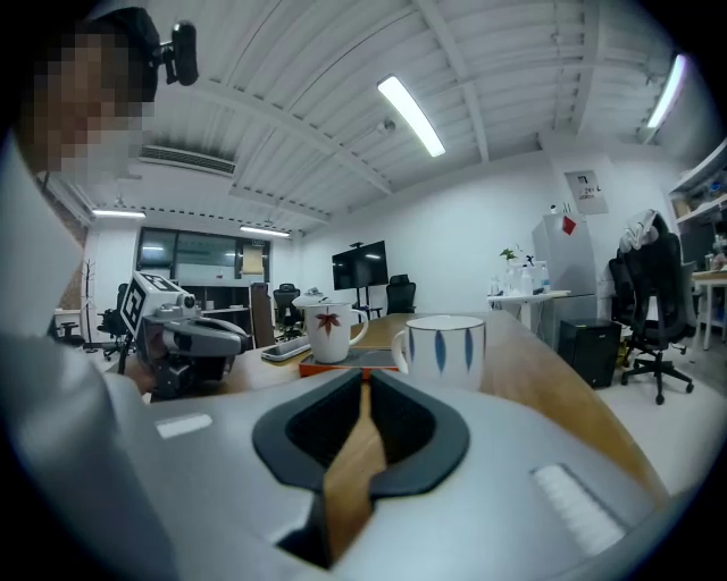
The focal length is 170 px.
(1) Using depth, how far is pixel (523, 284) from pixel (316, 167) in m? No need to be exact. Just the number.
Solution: 3.1
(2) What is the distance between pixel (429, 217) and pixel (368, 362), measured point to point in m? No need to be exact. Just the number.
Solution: 2.9
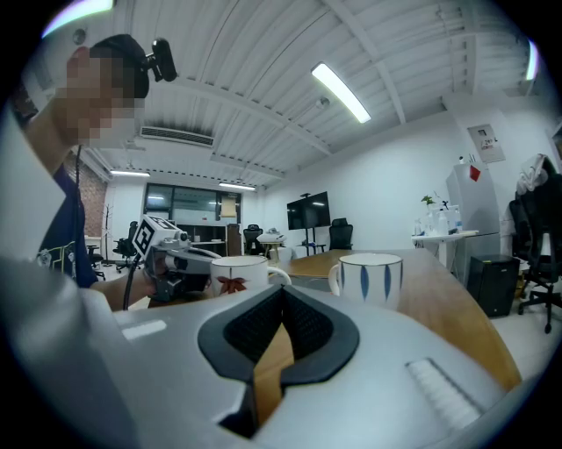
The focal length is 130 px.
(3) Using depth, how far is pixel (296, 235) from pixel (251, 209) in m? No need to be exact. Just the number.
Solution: 2.2
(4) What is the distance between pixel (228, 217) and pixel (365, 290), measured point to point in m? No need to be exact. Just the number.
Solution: 5.2
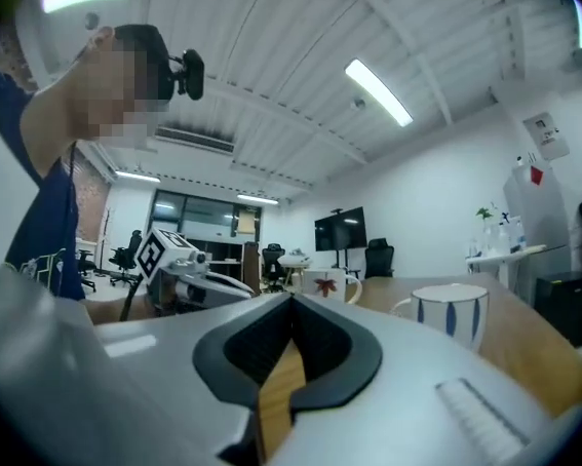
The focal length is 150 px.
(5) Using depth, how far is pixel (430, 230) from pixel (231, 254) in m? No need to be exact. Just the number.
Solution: 3.0
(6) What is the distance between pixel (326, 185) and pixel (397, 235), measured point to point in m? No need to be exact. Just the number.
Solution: 2.2
